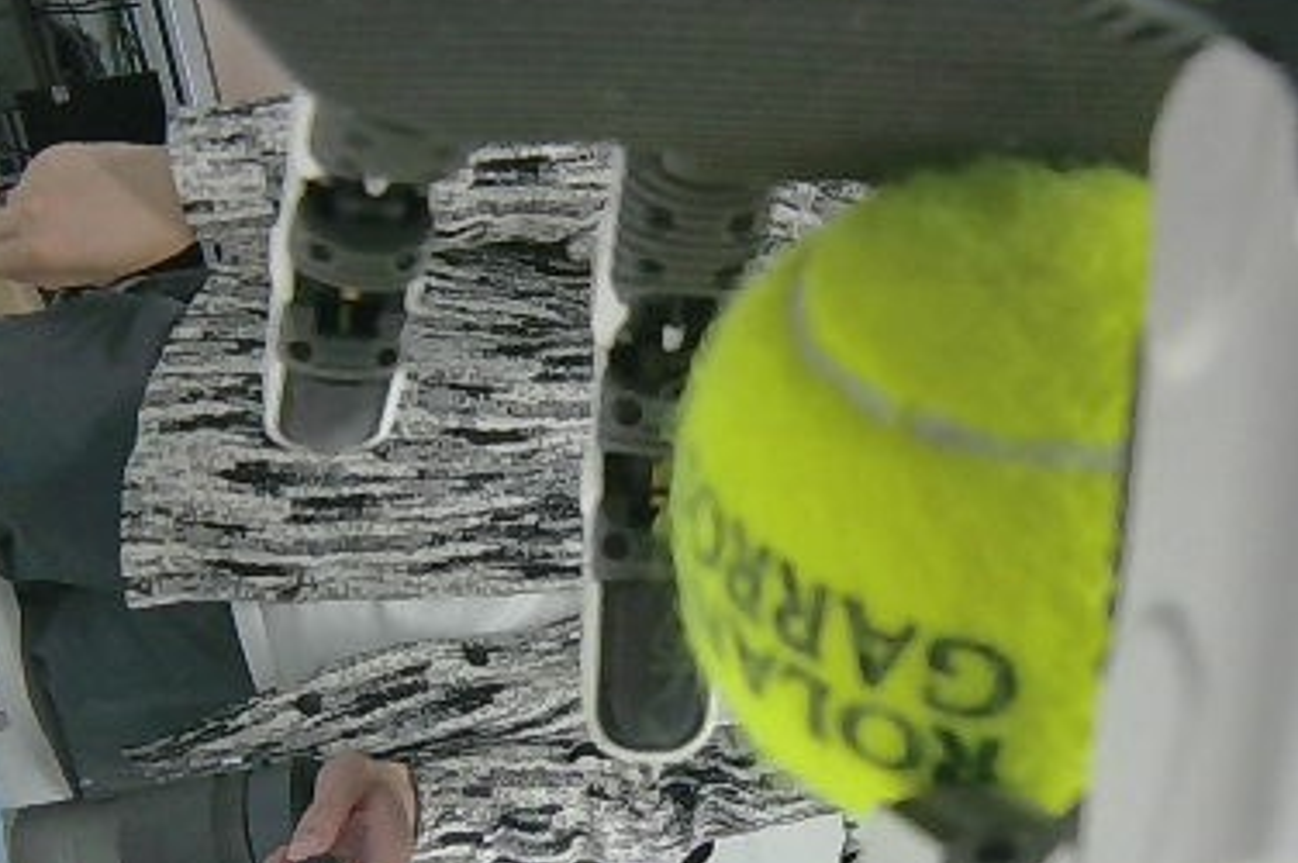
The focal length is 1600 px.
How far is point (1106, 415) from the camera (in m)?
0.097
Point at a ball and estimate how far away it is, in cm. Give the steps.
Position in the image: (906, 409)
Edge pixels: (862, 813), (932, 175)
Size in the image = √((932 - 862)² + (813 - 175)²) = 642 px
True size ≈ 4.2 cm
Depth = focal length · true size / size in the image = 1600 · 4.2 / 642 = 10.5 cm
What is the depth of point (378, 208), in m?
0.187
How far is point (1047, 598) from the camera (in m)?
0.097
